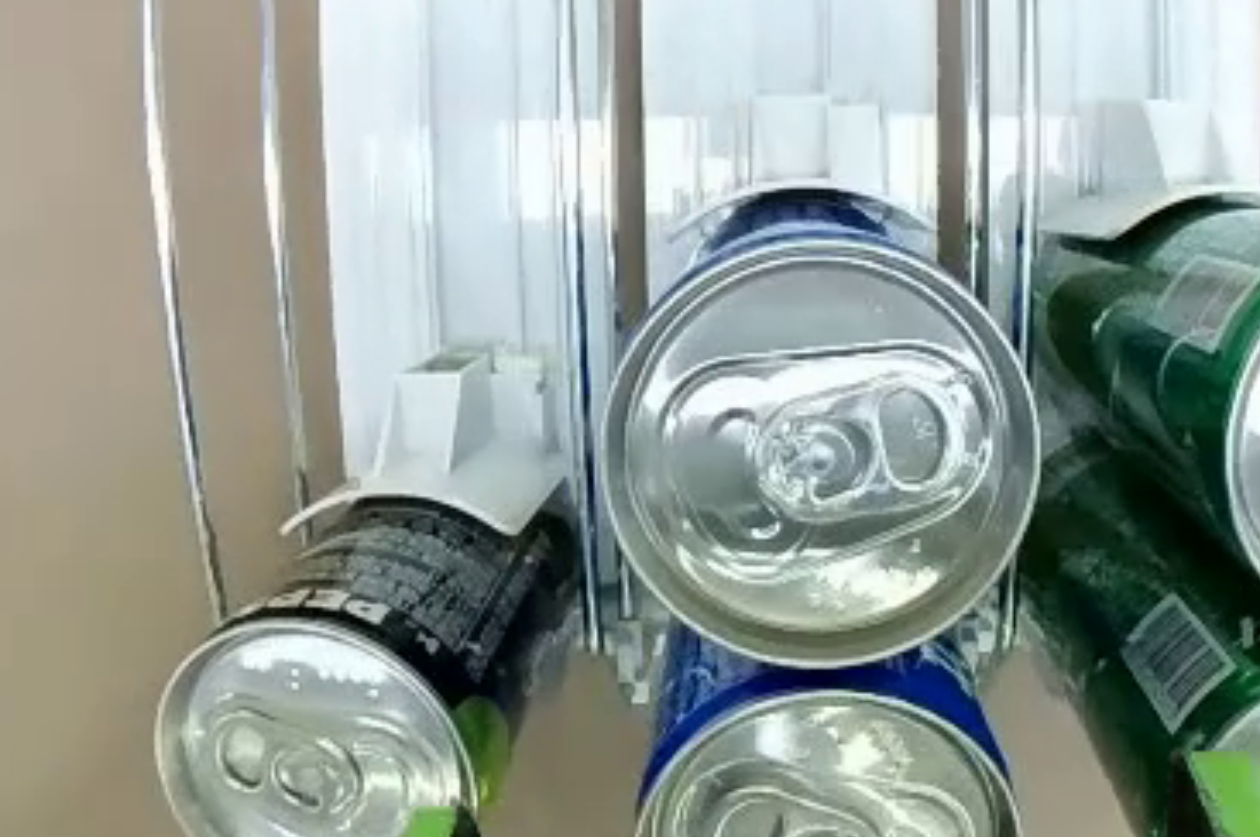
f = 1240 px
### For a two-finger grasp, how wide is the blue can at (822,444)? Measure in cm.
Around 5.0 centimeters.

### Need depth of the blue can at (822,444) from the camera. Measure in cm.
Around 14.0 centimeters.

